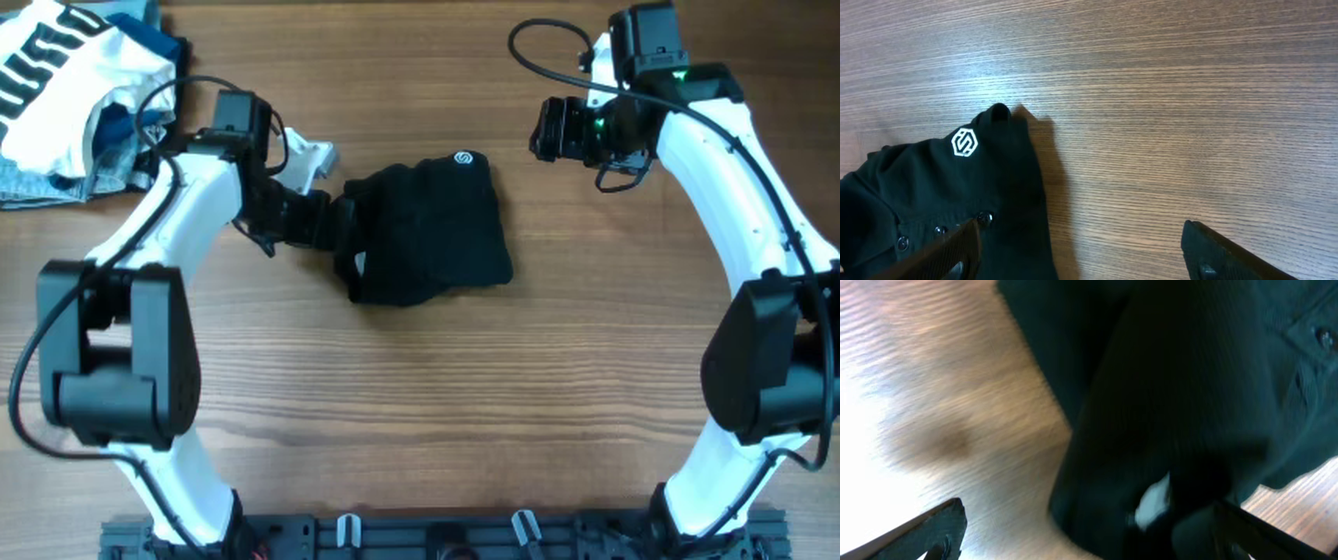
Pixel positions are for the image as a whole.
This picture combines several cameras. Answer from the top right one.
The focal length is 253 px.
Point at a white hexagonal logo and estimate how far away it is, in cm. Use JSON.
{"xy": [963, 143], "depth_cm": 21.0}
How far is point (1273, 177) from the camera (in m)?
0.181
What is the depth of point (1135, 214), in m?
0.212
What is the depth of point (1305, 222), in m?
0.178
